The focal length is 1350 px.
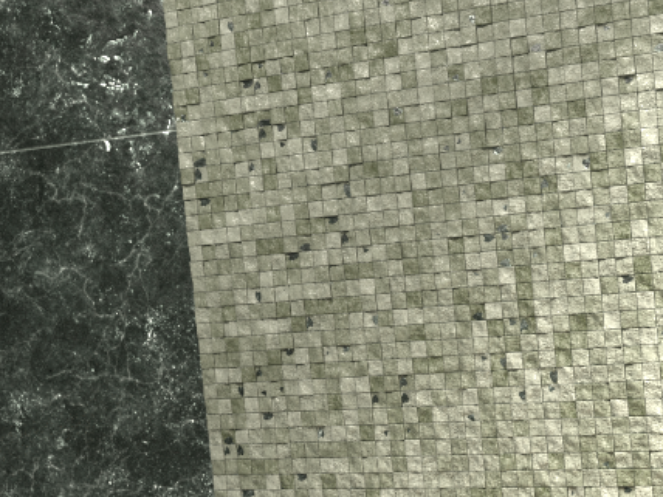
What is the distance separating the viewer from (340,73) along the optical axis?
1.69 meters

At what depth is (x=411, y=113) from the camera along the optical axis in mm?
1651

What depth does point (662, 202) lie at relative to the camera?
1.52 meters

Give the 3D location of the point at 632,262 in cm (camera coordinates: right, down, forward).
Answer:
(34, 2, 153)

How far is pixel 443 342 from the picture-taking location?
1.64 metres

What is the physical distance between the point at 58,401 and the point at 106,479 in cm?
13

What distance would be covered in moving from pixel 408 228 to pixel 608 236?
0.25 metres

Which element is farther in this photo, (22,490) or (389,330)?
(22,490)

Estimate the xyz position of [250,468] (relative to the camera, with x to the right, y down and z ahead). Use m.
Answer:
(-0.11, 0.29, 1.78)

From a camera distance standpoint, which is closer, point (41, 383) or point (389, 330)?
point (389, 330)

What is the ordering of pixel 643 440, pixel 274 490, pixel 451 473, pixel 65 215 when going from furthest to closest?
pixel 65 215 → pixel 274 490 → pixel 451 473 → pixel 643 440

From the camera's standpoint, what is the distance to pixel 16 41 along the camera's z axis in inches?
75.4

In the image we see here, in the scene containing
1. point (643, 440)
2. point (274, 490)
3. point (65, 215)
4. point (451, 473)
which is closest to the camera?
point (643, 440)

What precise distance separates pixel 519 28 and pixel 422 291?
334 mm

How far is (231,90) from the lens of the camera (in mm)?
1761

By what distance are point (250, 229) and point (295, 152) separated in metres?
0.12

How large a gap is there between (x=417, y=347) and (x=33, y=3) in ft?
2.39

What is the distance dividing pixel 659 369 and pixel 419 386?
0.30m

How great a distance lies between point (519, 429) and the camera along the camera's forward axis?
160cm

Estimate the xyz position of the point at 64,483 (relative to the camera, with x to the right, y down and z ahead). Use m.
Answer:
(-0.38, 0.33, 1.92)

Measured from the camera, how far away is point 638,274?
1531 mm

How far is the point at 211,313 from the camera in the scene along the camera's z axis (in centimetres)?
179
